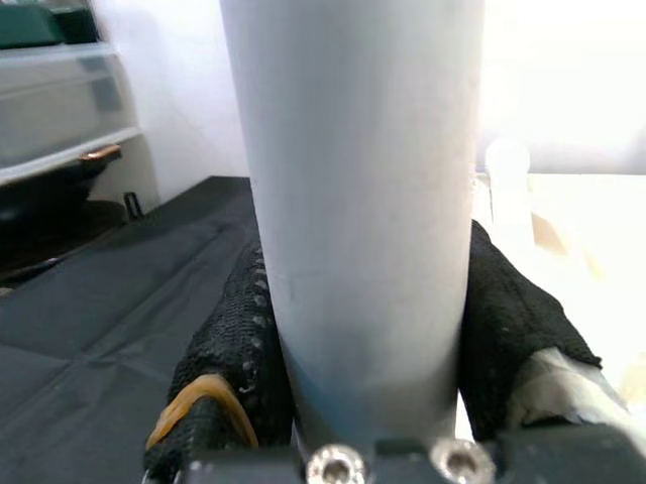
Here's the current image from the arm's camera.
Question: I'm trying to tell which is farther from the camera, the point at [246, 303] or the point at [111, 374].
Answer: The point at [111, 374]

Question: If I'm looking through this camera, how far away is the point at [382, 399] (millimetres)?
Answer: 65 millimeters

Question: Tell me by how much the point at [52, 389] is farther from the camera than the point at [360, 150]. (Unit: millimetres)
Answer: 254 millimeters

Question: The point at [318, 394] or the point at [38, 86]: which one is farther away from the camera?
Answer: The point at [38, 86]

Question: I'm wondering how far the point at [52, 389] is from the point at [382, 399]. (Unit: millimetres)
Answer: 340 millimeters

